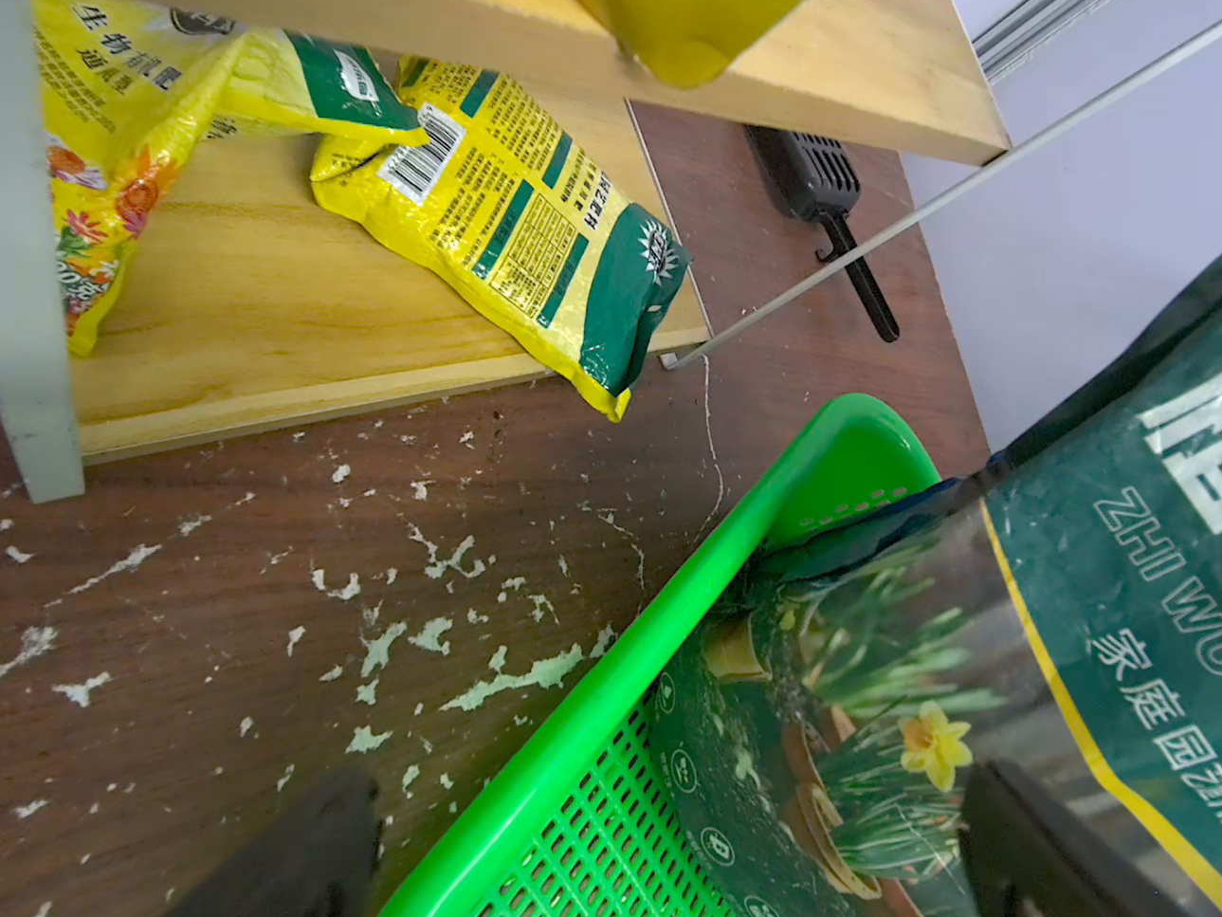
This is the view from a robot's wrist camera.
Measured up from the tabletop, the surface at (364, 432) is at 0 centimetres.
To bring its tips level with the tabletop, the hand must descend 18 centimetres.
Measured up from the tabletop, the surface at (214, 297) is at 4 centimetres.
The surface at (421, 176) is 6 centimetres above the tabletop.
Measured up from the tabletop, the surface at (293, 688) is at 0 centimetres.
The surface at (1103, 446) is 22 centimetres above the tabletop.
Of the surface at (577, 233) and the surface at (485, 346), the surface at (577, 233) is higher.
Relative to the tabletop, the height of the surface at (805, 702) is 12 centimetres.
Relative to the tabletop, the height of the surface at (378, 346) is 3 centimetres.
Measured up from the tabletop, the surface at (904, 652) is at 16 centimetres.
